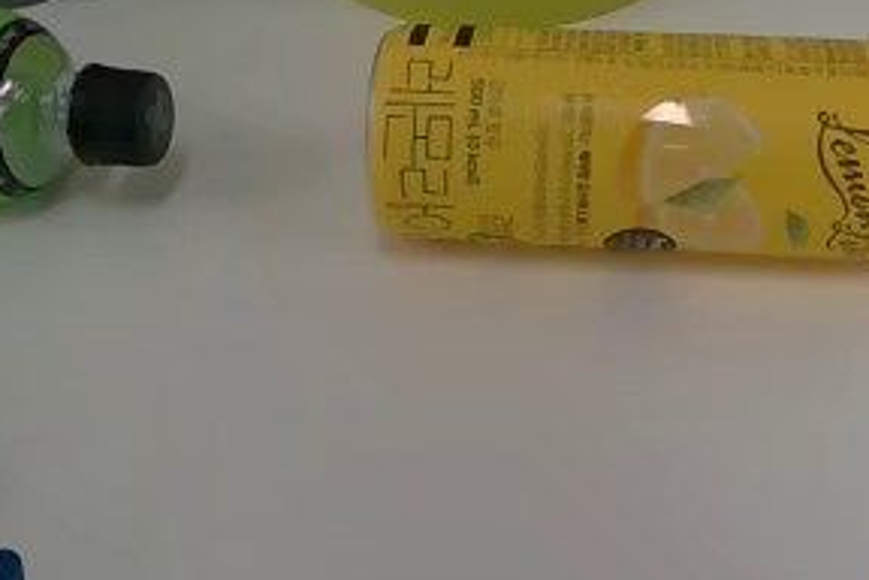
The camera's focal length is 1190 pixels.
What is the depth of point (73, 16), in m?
0.50
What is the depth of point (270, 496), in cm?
29.2
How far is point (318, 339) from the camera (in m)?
0.34
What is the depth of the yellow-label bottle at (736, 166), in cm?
33.9
